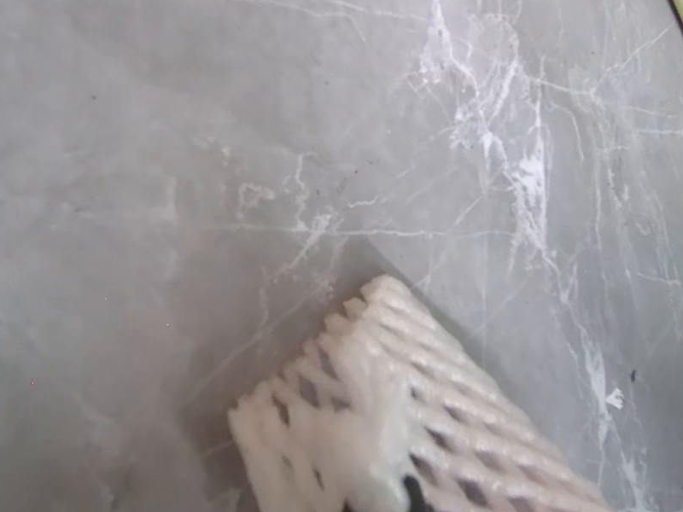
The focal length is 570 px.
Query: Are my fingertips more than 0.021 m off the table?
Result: yep
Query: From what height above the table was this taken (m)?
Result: 0.120 m
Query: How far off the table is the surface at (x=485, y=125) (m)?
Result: 0.000 m
